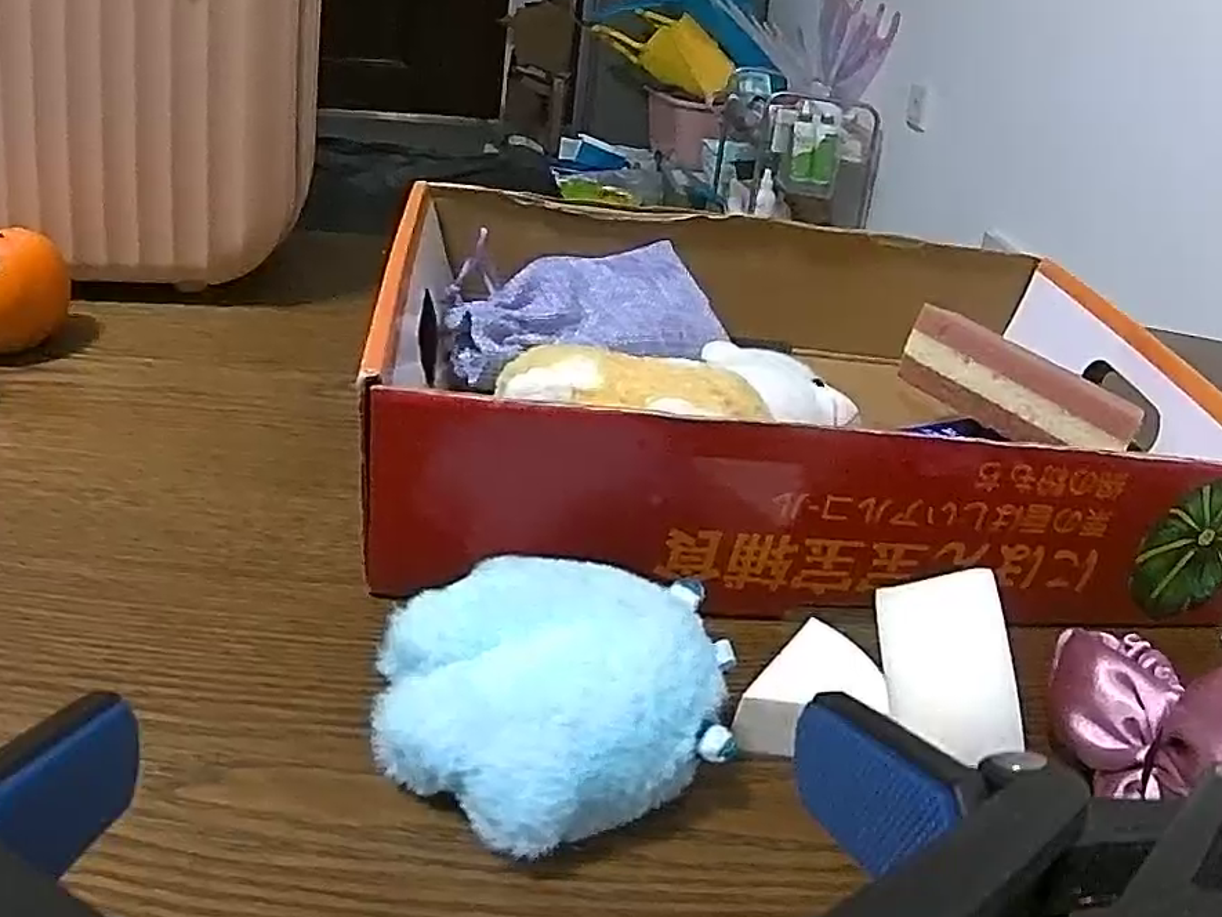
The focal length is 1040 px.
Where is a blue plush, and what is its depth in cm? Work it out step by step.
Pixel: (544, 699)
Edges: (376, 694), (712, 726)
Size in the image = sqrt((712 - 376)^2 + (726 - 694)^2) = 338 px
True size ≈ 8.1 cm
Distance = focal length * true size / size in the image = 1040 * 8.1 / 338 = 24.9 cm
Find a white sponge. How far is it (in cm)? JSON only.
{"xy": [945, 659], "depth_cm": 21.6}
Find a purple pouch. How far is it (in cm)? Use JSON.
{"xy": [584, 305], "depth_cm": 43.4}
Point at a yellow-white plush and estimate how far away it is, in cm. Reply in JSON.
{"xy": [659, 373], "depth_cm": 33.5}
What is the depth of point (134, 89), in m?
0.457
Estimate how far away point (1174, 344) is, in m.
0.615
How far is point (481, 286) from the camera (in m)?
0.475
